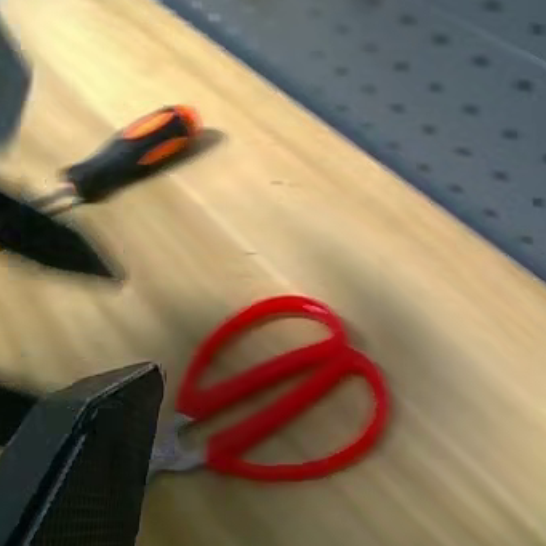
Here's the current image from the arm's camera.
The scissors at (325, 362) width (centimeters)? 8.9cm
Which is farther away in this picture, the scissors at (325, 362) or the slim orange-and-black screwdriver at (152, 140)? The slim orange-and-black screwdriver is farther.
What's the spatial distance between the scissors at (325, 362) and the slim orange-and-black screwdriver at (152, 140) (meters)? The distance is about 0.175m.
